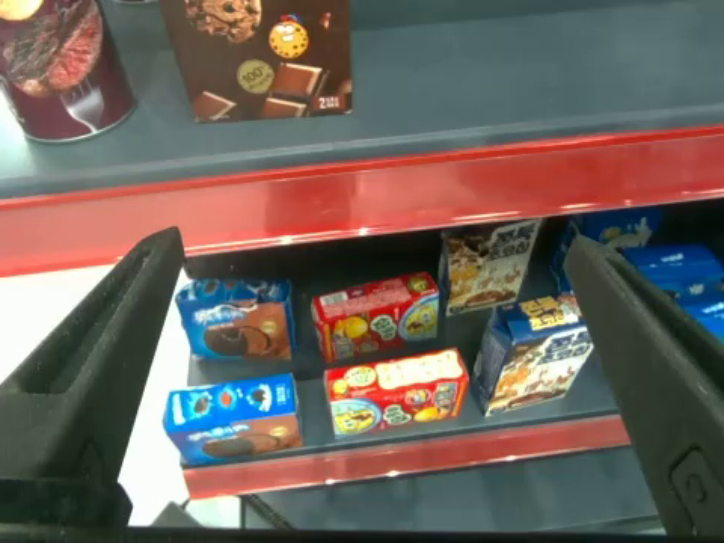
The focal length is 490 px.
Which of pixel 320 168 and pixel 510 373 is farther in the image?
pixel 510 373

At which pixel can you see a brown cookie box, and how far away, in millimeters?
(257, 58), 247 millimeters

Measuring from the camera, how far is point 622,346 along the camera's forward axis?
10.7 centimetres

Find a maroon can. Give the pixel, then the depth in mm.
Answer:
[46, 64], 226 mm

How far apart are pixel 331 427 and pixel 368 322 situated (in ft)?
0.422

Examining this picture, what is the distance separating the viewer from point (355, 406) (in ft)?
1.679

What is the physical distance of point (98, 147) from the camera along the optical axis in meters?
0.253

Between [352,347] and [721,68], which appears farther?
[352,347]

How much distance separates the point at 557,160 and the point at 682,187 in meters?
0.081

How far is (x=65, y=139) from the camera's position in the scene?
9.93 inches

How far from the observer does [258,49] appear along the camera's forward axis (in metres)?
0.244

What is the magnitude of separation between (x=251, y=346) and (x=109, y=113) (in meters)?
0.387

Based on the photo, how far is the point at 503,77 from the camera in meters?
0.297

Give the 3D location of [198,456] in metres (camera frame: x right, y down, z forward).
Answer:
(-0.175, 0.198, 0.514)

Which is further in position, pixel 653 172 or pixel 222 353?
pixel 222 353

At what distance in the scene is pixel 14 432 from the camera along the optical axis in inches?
2.72

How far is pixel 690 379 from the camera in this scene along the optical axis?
8.7 centimetres

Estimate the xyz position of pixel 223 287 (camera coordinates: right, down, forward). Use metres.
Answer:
(-0.166, 0.019, 0.583)

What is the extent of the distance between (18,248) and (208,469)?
0.369 m
